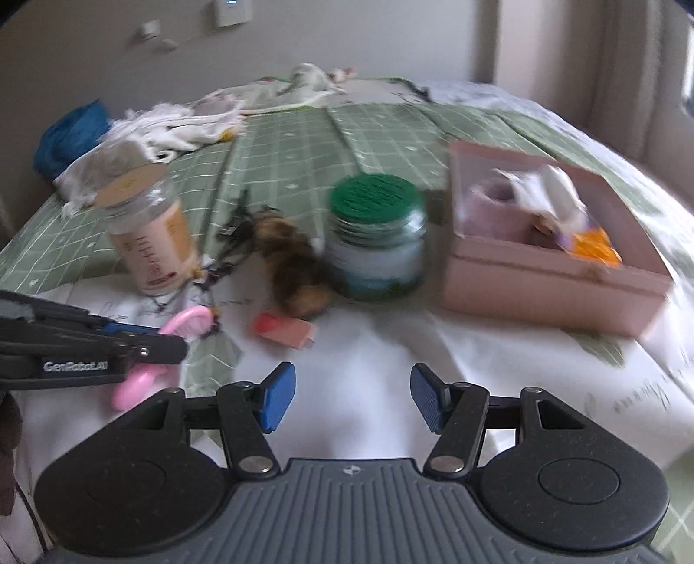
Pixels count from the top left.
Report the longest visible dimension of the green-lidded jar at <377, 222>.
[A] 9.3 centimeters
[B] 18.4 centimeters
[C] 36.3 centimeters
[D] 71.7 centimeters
A
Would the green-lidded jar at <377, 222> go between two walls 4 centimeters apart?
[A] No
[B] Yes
A
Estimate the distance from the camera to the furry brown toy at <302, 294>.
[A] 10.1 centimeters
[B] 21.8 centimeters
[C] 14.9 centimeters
B
